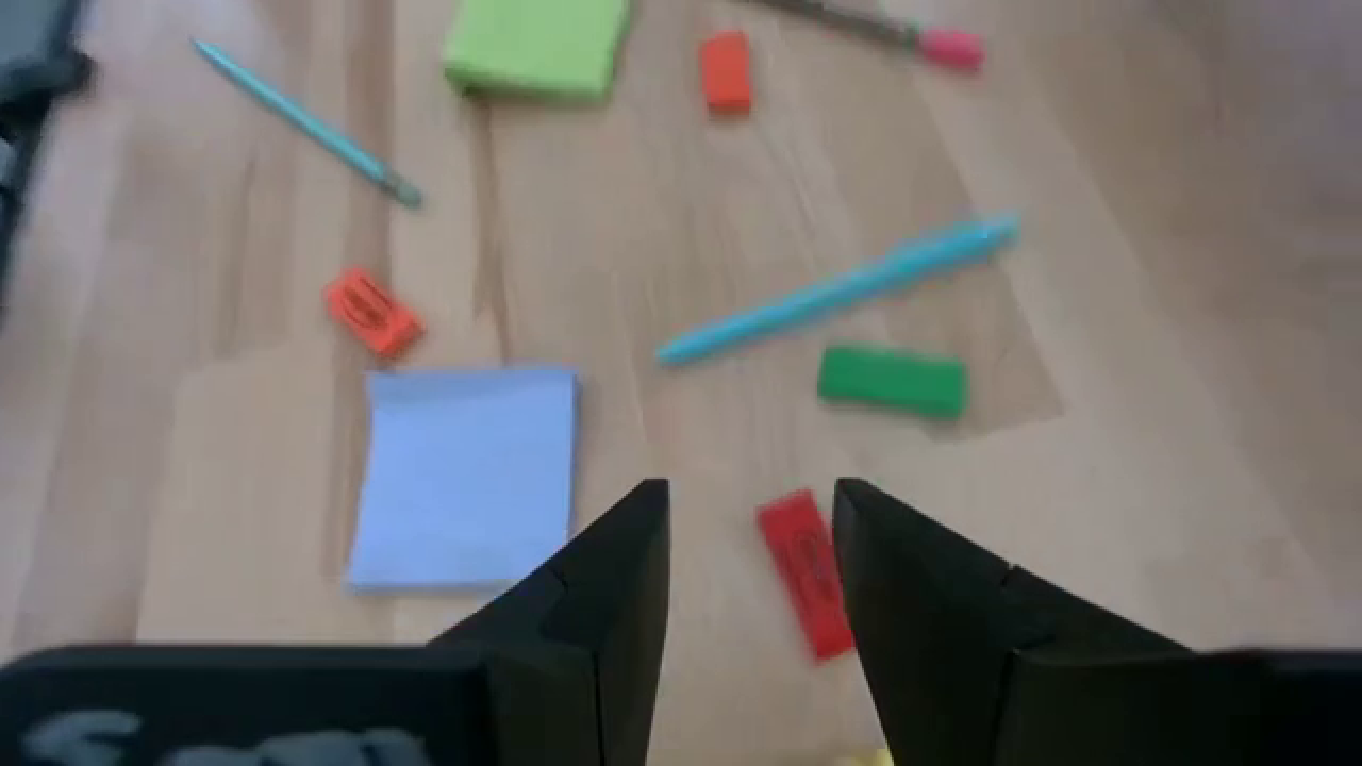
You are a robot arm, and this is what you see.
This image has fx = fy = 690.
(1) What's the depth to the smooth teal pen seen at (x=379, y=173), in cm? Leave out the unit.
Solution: 30.6
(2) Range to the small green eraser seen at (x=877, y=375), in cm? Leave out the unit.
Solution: 24.0
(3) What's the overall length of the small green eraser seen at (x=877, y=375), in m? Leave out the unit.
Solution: 0.050
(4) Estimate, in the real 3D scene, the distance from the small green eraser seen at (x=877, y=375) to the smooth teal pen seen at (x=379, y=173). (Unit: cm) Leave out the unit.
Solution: 23.2
